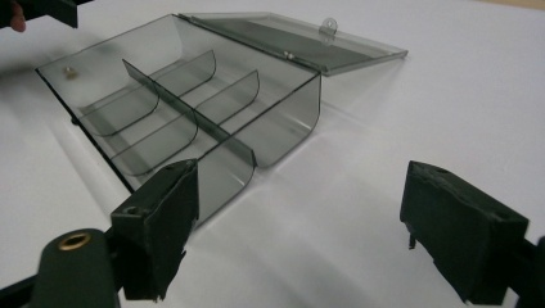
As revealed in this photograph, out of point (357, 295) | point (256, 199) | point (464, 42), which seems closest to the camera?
point (357, 295)

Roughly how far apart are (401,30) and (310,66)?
0.176 metres

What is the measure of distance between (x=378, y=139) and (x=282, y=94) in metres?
0.076

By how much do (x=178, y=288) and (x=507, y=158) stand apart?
0.199 meters

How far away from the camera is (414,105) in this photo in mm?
206

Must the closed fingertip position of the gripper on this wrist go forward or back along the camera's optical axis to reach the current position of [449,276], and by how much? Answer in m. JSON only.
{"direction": "back", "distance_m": 0.038}

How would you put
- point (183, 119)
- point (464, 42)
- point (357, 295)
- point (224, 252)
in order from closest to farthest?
point (357, 295) < point (224, 252) < point (183, 119) < point (464, 42)

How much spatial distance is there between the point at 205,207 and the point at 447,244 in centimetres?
11.3

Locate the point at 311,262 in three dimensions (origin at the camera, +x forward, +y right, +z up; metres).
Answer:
(0.136, 0.019, -0.053)

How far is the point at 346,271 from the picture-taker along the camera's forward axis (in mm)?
132

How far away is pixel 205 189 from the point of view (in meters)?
0.142

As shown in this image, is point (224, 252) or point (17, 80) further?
point (17, 80)

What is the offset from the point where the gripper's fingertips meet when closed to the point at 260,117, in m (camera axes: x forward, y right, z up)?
(0.033, -0.015, 0.025)

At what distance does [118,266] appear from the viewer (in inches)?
2.41

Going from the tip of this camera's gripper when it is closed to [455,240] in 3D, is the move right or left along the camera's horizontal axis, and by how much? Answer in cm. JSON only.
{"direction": "right", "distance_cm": 3.8}

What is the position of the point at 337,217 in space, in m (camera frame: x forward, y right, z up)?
(0.151, 0.035, -0.034)

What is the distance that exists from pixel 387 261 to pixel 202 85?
0.667 ft

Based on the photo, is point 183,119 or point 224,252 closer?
point 224,252

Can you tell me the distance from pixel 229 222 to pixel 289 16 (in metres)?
0.283

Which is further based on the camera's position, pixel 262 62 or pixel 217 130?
pixel 262 62

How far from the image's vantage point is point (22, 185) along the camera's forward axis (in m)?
0.195

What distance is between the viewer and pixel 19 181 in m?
0.198

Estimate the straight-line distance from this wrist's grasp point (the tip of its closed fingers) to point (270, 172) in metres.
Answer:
0.066

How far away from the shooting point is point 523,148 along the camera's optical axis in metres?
0.169

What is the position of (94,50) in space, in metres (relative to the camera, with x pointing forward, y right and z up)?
(0.231, -0.148, 0.086)

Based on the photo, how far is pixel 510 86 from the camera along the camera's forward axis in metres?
0.209

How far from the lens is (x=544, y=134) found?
175mm
